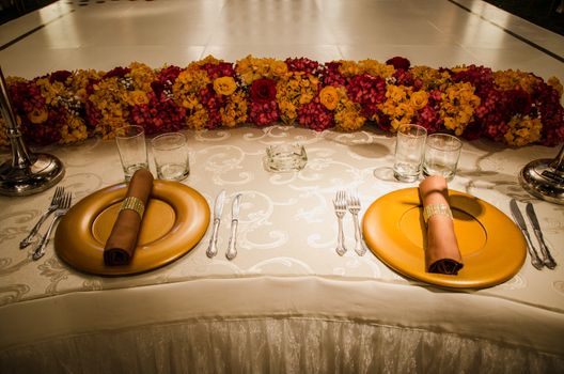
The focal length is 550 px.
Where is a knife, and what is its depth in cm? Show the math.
Position in the image: (526, 234)
Edges: (512, 199), (539, 269)
Span in the image = √((539 − 512)² + (269 − 199)²) = 75 px
True span ≈ 15.6 cm
Distance = focal length × true span ÷ span in the image = 550 × 15.6 ÷ 75 = 114.4 cm
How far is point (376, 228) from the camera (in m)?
1.076
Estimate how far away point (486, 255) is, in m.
1.008
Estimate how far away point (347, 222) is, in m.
1.132
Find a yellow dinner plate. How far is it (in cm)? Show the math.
Position in the image: (471, 231)
Edges: (362, 222), (525, 254)
Span in the image = √((525 − 362)² + (254 − 222)²) = 166 px
True span ≈ 31.6 cm
Distance = focal length × true span ÷ span in the image = 550 × 31.6 ÷ 166 = 104.7 cm
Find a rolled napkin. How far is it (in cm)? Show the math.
Position in the image: (439, 228)
Edges: (432, 175), (447, 274)
Span in the image = √((447 − 432)² + (274 − 175)²) = 100 px
True span ≈ 18.3 cm
Distance = focal length × true span ÷ span in the image = 550 × 18.3 ÷ 100 = 100.7 cm
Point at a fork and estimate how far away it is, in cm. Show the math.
Position in the image: (56, 217)
Edges: (34, 259), (69, 193)
Span in the image = √((69 − 34)² + (259 − 193)²) = 75 px
True span ≈ 15.6 cm
Distance = focal length × true span ÷ span in the image = 550 × 15.6 ÷ 75 = 114.4 cm
